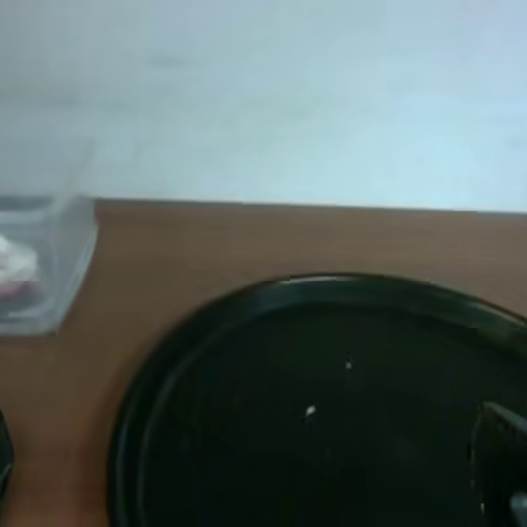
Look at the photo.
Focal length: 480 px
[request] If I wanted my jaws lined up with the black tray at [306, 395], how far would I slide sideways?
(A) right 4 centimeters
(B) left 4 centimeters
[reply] A
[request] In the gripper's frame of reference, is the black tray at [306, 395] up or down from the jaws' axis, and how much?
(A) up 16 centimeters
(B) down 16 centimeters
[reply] B
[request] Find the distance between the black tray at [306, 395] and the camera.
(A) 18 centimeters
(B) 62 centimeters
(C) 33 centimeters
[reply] C
